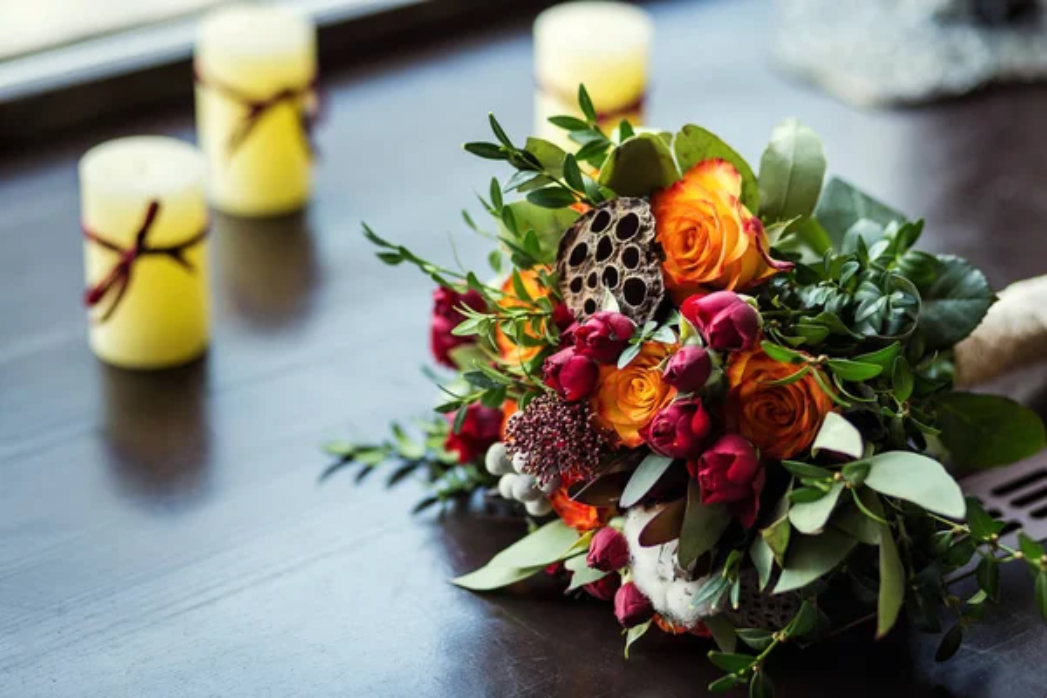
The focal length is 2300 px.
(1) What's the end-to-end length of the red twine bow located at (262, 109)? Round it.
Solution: Approximately 7 centimetres.
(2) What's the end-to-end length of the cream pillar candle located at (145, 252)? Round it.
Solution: Approximately 11 centimetres.
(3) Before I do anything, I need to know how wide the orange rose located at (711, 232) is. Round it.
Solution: Approximately 5 centimetres.
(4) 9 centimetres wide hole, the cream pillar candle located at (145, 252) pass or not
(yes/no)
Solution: Yes.
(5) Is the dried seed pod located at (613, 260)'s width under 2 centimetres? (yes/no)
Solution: No.
